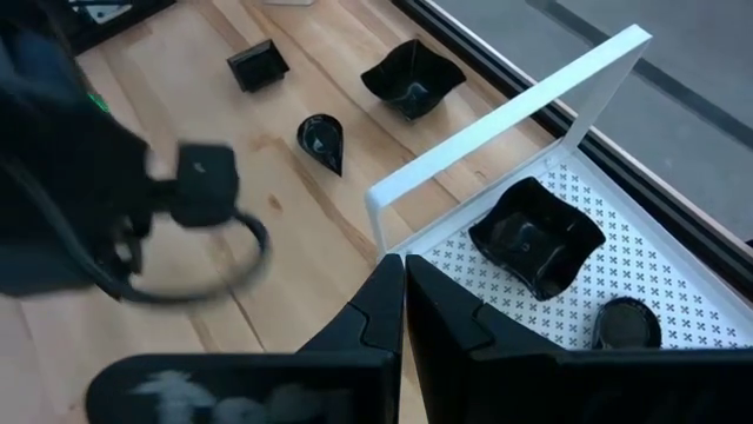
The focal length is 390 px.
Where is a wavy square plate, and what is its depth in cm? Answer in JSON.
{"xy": [535, 240], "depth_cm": 35.4}
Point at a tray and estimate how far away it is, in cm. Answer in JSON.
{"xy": [671, 254], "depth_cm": 34.4}
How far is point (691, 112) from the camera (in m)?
1.389
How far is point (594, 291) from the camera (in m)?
0.337
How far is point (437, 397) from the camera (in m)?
0.075
